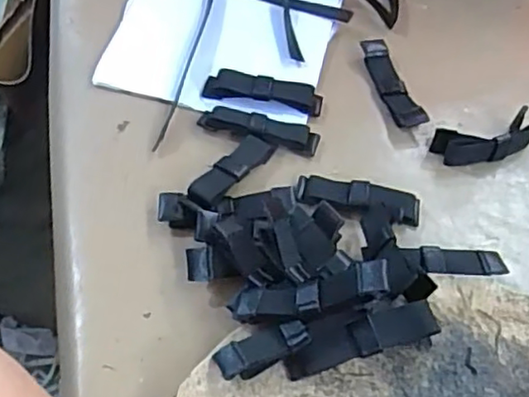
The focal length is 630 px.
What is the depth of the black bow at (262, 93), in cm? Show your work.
Edges: (205, 81), (322, 103)
True size ≈ 7.0 cm
Size in the image = √((322 - 205)² + (103 - 81)²) = 119 px
Distance = focal length · true size / size in the image = 630 · 7.0 / 119 = 37.1 cm
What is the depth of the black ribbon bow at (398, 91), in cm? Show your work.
Edges: (362, 41), (415, 130)
True size ≈ 6.4 cm
Size in the image = √((415 - 362)² + (130 - 41)²) = 104 px
Distance = focal length · true size / size in the image = 630 · 6.4 / 104 = 38.8 cm
